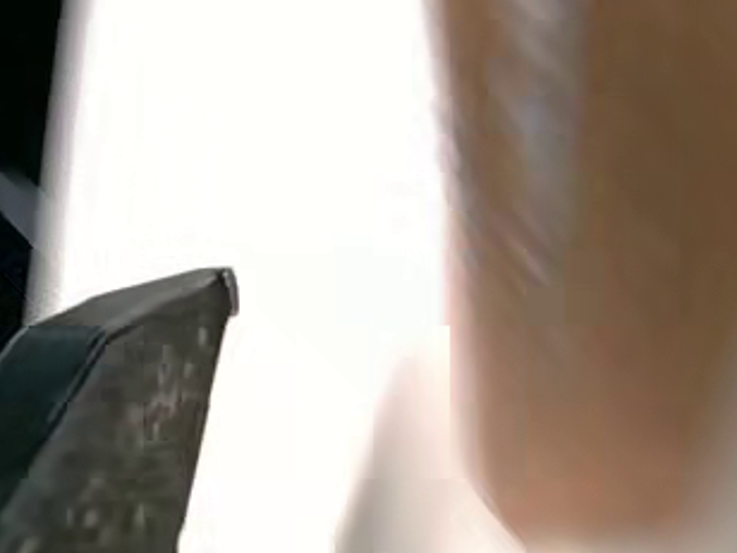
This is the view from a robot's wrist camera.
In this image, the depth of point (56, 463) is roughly 6.7 centimetres.
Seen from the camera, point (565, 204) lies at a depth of 7.2 centimetres.
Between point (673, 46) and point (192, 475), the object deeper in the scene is point (192, 475).
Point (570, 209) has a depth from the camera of 7.2 centimetres.
